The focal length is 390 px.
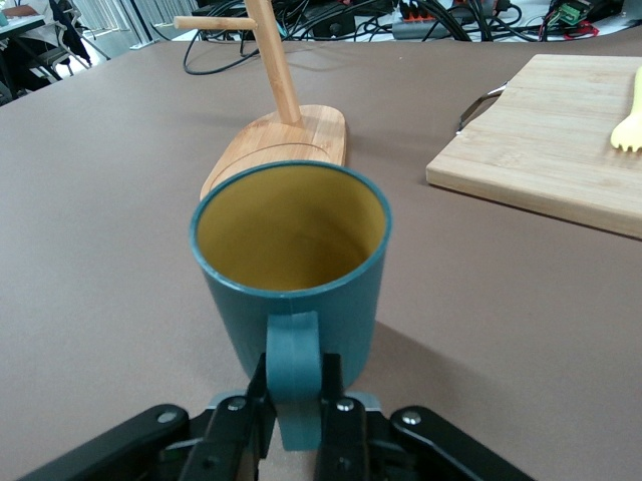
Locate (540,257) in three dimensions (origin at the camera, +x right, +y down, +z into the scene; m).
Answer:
(0.136, 0.008, 0.243)

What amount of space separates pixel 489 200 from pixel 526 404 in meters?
0.156

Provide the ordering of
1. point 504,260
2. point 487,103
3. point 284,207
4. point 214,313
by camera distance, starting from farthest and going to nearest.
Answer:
point 487,103 → point 214,313 → point 504,260 → point 284,207

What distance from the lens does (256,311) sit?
0.142 meters

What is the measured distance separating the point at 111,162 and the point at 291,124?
24.7 cm

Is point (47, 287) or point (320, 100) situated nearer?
point (47, 287)

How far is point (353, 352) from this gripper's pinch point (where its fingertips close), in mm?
30

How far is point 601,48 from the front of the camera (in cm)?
43.7

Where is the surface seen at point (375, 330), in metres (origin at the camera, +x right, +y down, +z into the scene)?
(0.030, 0.050, 0.229)

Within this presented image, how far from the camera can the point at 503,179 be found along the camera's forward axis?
11.05 inches

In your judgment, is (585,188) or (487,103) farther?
(487,103)

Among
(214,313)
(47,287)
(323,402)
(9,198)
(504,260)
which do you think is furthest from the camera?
(9,198)

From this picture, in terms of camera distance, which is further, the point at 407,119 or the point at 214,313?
the point at 407,119

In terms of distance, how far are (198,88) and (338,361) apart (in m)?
0.627

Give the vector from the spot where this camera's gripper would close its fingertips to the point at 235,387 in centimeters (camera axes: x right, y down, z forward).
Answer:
(-4.1, 2.0, 5.8)

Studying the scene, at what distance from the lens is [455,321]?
0.730ft

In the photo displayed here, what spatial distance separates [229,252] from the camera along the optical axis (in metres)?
0.187

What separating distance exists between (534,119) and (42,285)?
0.448 m

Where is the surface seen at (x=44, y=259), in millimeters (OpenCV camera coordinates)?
(-265, 13, 365)

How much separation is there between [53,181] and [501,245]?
0.529 meters

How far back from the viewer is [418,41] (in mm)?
601

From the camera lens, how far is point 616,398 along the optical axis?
0.176m

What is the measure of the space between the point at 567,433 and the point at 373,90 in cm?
42.5

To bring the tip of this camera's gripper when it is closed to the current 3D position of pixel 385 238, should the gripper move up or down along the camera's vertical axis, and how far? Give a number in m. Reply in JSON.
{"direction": "up", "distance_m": 0.065}

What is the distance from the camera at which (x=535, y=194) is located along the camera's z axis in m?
0.264

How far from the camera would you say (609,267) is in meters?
0.226

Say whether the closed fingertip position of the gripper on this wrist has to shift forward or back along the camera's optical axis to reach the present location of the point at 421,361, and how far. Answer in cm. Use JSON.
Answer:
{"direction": "forward", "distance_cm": 4.5}
